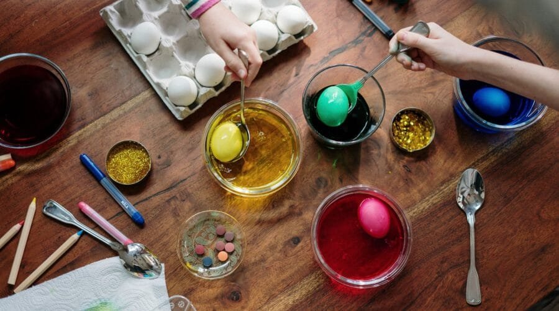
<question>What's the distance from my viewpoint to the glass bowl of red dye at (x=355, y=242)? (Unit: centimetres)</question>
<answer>84.5 cm</answer>
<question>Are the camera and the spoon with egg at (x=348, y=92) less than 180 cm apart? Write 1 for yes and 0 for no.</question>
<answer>1</answer>
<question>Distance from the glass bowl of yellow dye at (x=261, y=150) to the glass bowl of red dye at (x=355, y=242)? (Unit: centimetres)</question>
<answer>18.0 cm</answer>
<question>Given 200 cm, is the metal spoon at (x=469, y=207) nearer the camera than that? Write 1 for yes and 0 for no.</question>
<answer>1</answer>
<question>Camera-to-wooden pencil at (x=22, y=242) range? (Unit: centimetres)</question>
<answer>83.4 cm</answer>
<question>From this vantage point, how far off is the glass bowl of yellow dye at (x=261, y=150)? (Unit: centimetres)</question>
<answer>86.3 cm</answer>
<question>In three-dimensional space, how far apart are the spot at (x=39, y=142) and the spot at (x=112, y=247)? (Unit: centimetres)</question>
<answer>17.4 cm</answer>
